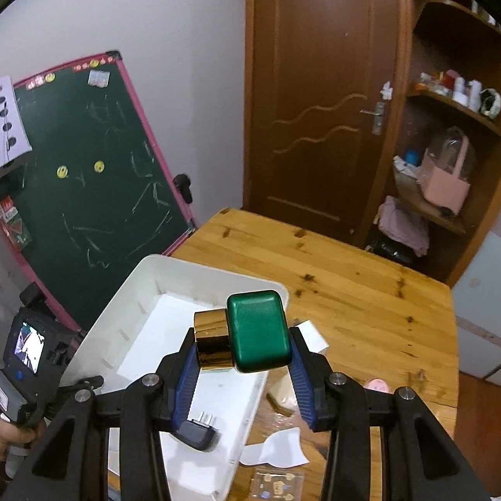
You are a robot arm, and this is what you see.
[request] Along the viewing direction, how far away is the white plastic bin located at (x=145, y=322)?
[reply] I'd estimate 38.5 centimetres.
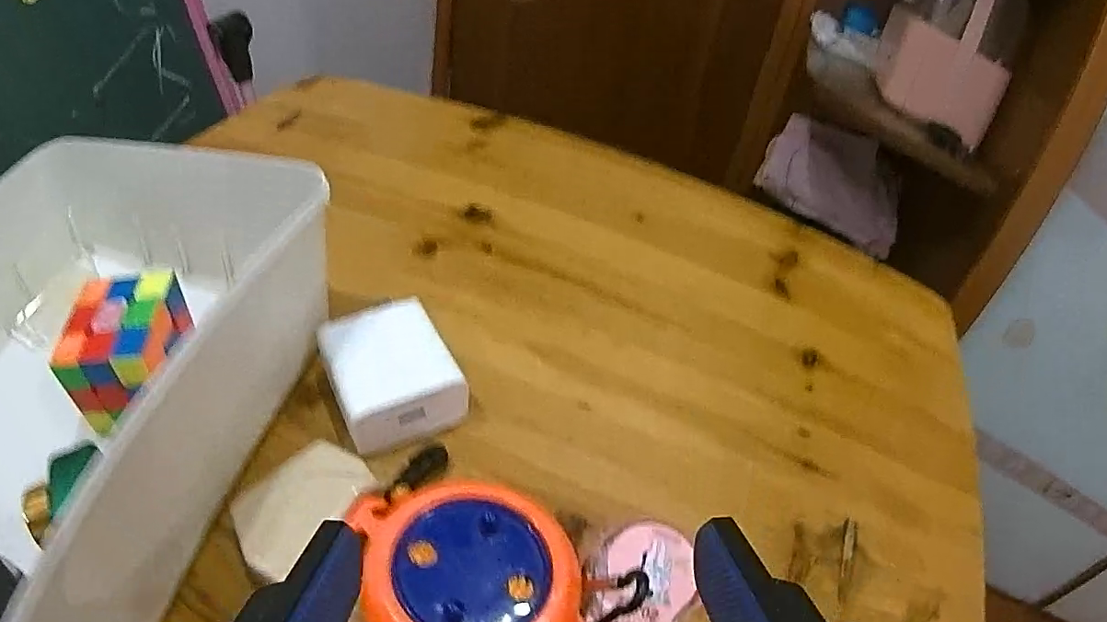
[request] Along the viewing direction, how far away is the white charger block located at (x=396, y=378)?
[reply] I'd estimate 23.3 centimetres.
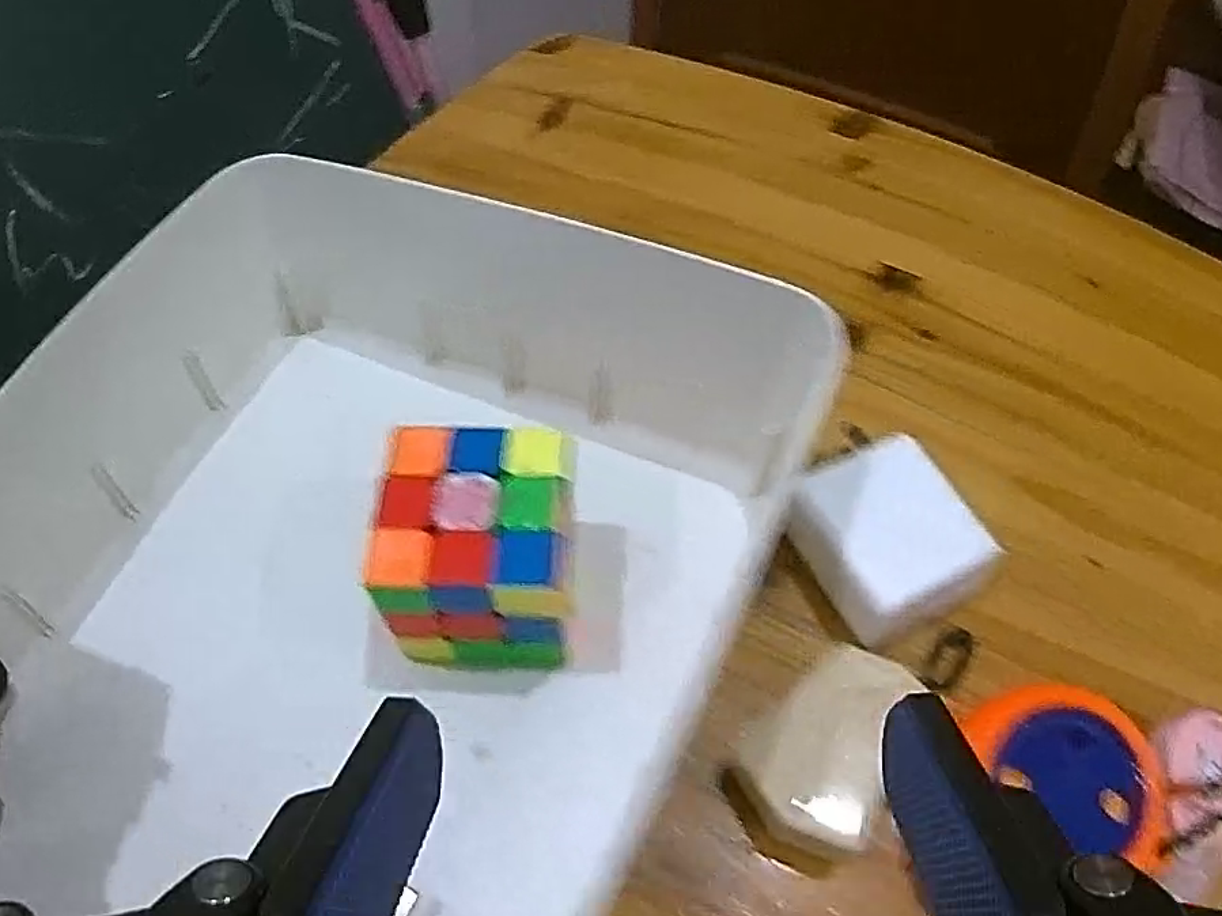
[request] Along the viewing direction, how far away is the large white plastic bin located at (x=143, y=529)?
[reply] I'd estimate 28.2 centimetres.
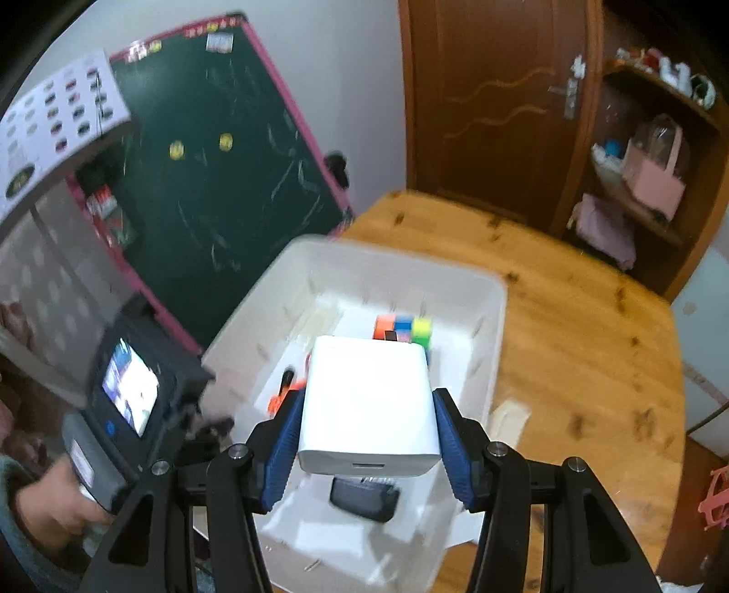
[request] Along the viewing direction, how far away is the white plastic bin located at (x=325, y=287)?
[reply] I'd estimate 36.7 centimetres.
